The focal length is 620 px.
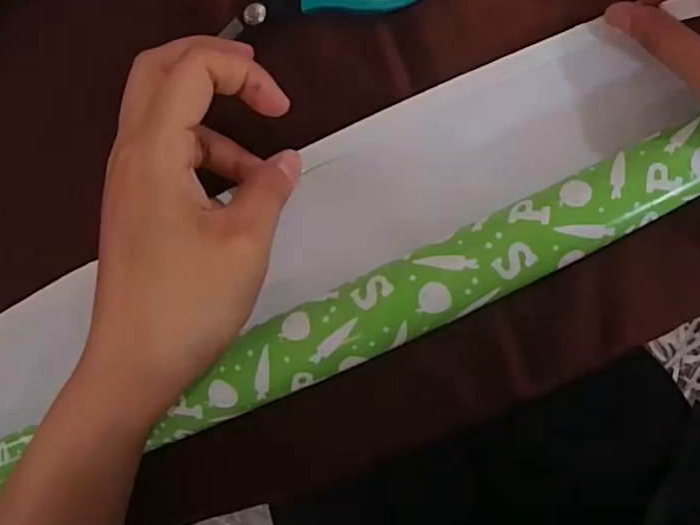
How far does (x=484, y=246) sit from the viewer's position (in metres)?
0.23

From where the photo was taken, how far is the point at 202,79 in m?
0.20

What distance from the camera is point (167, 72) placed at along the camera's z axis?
0.20 meters

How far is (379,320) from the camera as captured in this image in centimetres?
23.4

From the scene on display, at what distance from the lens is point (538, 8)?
9.52 inches

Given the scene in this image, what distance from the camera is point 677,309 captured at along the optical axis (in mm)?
256

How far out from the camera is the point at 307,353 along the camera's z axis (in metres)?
0.24

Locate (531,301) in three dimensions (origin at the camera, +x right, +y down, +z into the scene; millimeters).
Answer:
(74, 17, 246)

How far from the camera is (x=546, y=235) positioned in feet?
0.73

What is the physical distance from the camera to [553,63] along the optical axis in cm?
23.8

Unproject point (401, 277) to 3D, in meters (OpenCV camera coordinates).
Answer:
(0.020, 0.005, 0.234)
